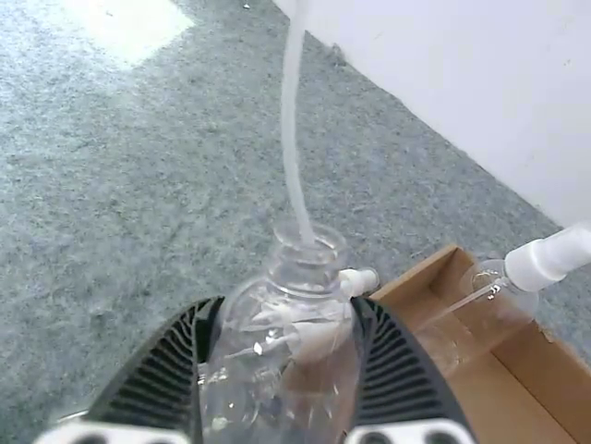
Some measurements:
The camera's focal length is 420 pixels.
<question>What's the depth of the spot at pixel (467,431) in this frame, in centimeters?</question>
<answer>Roughly 7.8 cm from the viewpoint.</answer>
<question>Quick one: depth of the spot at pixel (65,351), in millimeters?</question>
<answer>Approximately 261 mm.</answer>
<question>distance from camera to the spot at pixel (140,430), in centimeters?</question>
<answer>About 7.7 cm from the camera.</answer>
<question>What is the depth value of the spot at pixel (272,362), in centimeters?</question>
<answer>Around 12.3 cm.</answer>
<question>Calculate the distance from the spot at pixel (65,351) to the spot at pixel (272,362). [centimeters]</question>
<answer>I'd say 20.0 cm.</answer>
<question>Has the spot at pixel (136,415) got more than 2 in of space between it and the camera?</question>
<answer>yes</answer>
